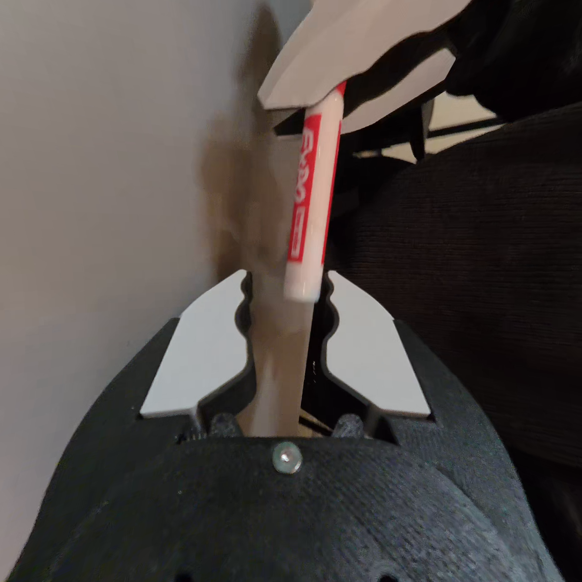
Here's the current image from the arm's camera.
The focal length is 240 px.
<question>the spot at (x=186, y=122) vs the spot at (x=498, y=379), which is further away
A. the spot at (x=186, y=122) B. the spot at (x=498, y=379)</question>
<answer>B</answer>
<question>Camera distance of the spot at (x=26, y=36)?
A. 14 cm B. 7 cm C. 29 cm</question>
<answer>B</answer>
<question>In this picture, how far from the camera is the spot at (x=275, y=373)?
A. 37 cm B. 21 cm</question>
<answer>B</answer>
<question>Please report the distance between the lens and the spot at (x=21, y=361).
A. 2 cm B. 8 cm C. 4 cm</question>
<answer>B</answer>
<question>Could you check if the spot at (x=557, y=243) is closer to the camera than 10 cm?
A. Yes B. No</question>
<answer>B</answer>
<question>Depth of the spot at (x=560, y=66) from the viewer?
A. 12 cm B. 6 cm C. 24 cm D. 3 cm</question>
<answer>C</answer>
